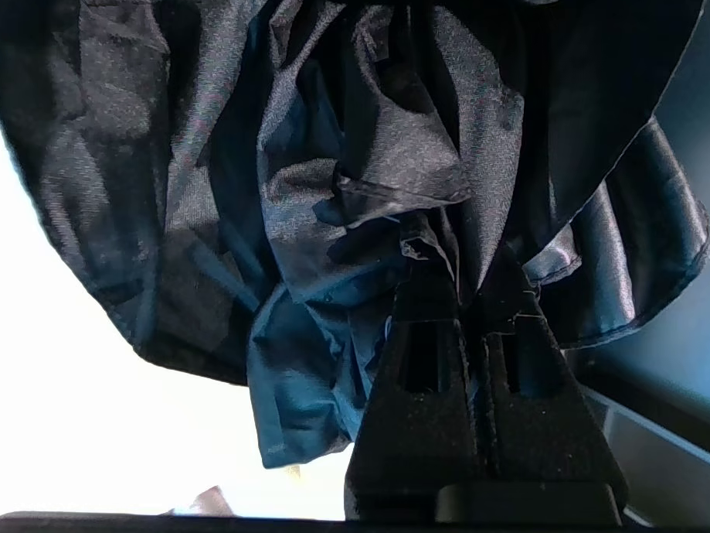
Given point (678, 127) and point (625, 444), the farther one from the lens is point (625, 444).
The range from the camera to point (697, 339) is 472 millimeters.
The depth of point (685, 493) is 511 millimeters.
Of point (500, 261) and point (649, 408), the one nearer the lens is point (500, 261).
In the real scene, point (625, 444) and point (649, 408) are separated by 61 millimeters, point to point.
Measured from the camera, point (708, 415) is 482 millimeters away.
The Euclidean distance from point (708, 415) to point (500, 261) measures 523 millimeters.
